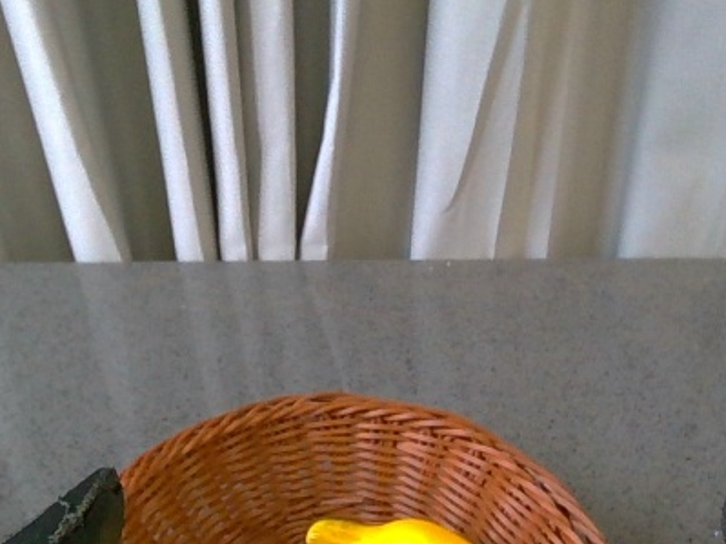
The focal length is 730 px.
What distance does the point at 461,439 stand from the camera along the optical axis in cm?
34.0

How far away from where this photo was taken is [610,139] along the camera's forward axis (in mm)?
596

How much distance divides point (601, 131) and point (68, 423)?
452 mm

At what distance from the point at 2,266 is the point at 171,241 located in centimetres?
14.6

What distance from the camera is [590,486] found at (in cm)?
39.6

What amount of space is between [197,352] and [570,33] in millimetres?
353

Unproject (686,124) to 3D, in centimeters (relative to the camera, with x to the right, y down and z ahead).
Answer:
(24.8, -11.2, 56.2)

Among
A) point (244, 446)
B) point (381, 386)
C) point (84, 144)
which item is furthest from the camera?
point (84, 144)

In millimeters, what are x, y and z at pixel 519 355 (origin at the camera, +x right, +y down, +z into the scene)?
(110, 59, 508)

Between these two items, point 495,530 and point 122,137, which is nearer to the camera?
point 495,530

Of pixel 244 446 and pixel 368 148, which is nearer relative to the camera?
pixel 244 446

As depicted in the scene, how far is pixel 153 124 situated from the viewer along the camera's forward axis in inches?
23.95

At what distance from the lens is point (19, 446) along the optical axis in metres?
0.433

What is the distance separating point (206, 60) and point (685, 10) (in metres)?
0.345

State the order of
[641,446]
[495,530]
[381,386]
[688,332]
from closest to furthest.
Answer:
[495,530] < [641,446] < [381,386] < [688,332]

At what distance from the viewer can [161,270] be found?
2.039 ft

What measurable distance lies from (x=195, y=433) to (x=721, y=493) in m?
0.286

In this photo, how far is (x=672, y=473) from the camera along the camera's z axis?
404 millimetres

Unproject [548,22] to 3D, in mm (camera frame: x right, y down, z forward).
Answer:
(131, -176, 526)

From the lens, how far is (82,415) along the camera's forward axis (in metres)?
0.458

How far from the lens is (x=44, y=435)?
0.441 meters

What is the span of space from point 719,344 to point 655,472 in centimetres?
15.5

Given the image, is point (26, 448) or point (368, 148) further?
point (368, 148)
